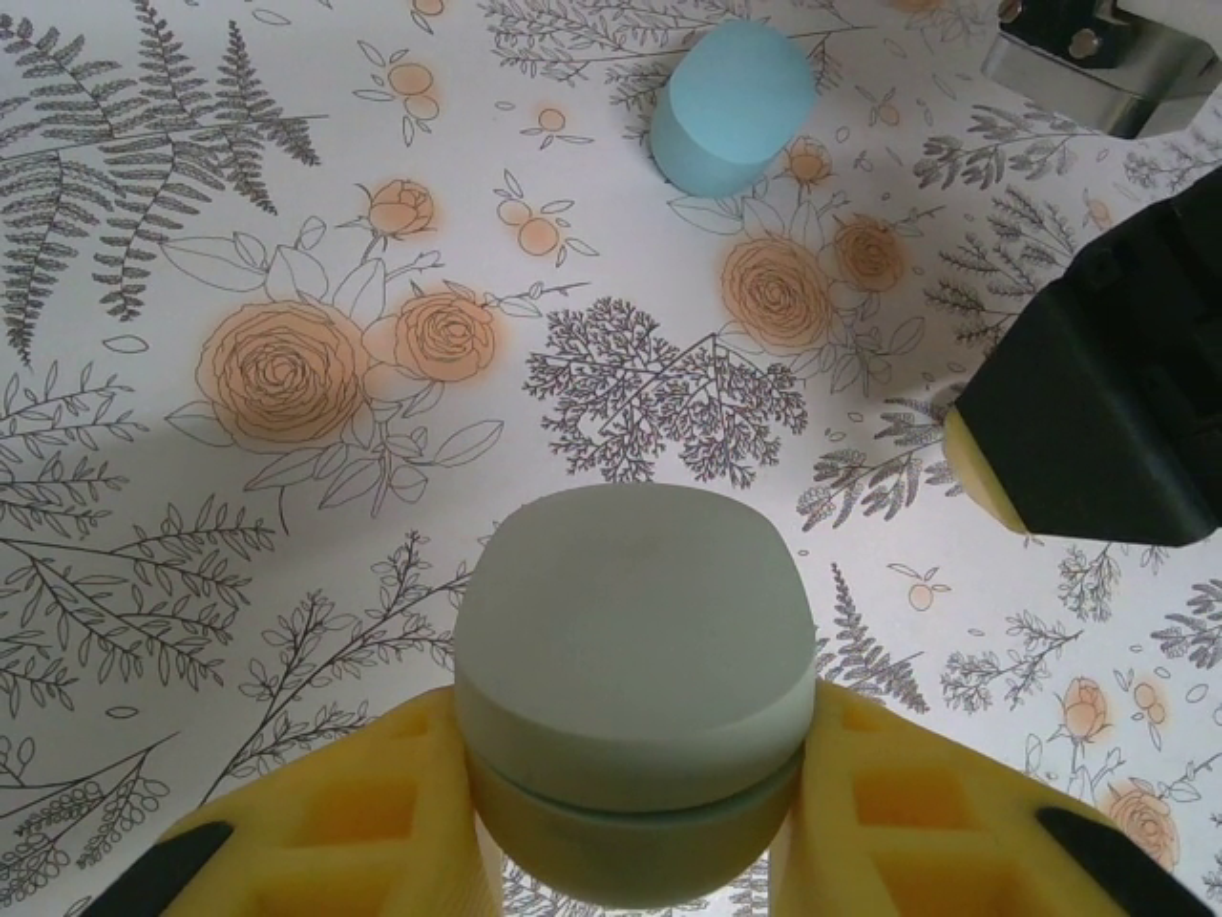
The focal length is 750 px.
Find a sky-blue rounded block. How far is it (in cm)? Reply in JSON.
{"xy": [736, 100], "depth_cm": 22.2}
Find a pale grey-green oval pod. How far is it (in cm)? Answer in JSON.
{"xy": [634, 635], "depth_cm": 7.3}
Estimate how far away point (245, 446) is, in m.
0.18
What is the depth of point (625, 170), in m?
0.23
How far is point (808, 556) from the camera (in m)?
0.21
